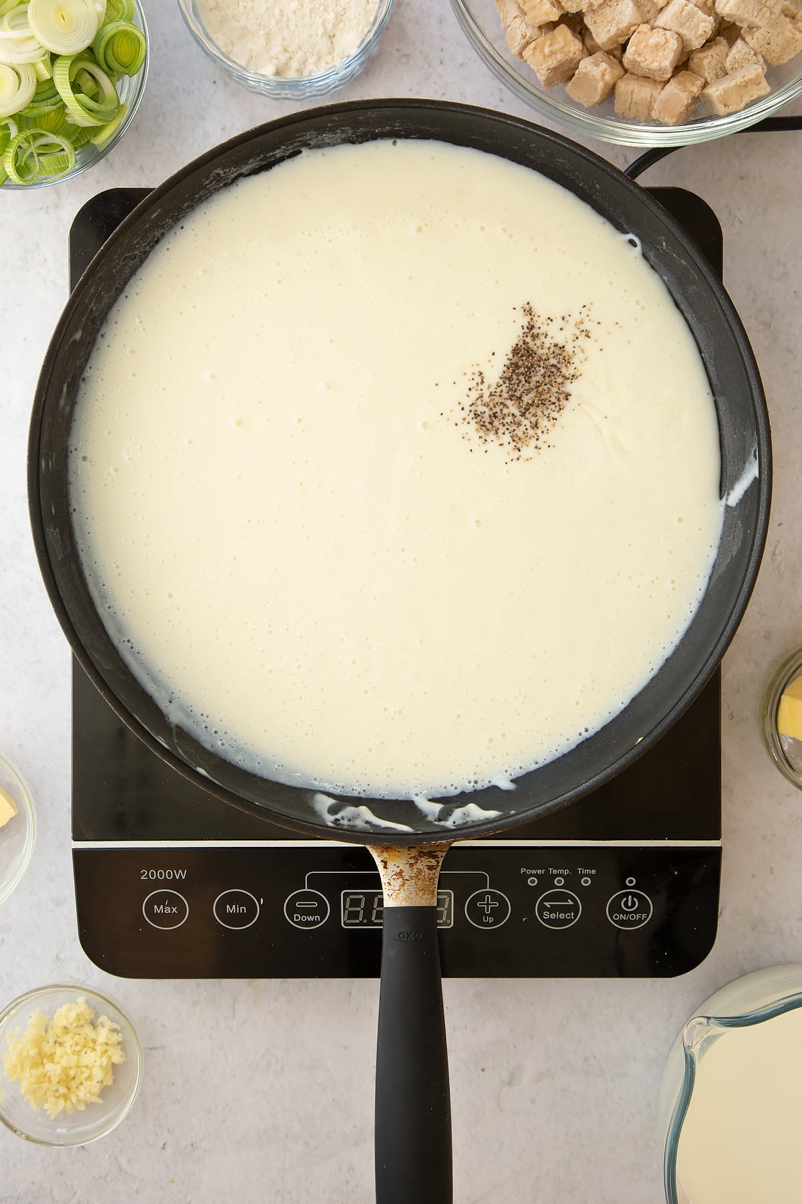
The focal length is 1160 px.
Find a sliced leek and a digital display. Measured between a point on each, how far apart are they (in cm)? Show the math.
Sliced leek: at (81, 97), depth ~ 47.0 cm
Digital display: at (375, 907), depth ~ 51.5 cm
Difference across the image ~ 35.9 cm
Depth difference = 51.5 - 47.0 = 4.5 cm
Distance = sqrt(difference across the image**2 + depth difference**2) = sqrt(35.9**2 + 4.5**2) = 36.2 cm
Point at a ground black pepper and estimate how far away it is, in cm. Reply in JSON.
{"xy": [528, 383], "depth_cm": 47.1}
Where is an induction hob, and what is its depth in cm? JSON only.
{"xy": [329, 892], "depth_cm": 51.4}
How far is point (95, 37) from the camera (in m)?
0.470
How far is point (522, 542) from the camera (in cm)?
47.5
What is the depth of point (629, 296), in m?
0.474
